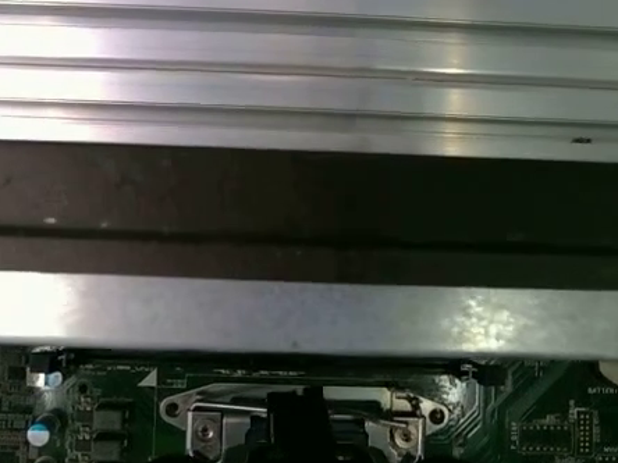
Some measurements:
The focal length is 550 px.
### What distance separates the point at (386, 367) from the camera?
0.202 m

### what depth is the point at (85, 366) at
0.191 m

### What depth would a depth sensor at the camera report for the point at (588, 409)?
0.212 m

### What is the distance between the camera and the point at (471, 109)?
0.238 m

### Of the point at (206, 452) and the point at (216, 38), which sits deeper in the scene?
the point at (216, 38)

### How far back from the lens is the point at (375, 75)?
0.232 m

